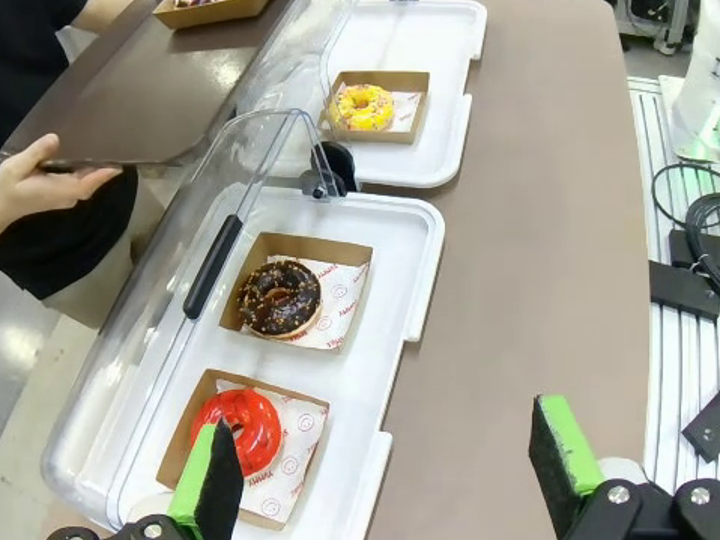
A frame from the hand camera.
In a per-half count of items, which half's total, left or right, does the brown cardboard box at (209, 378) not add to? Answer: right
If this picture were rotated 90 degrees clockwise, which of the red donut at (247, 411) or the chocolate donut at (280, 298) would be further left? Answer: the red donut
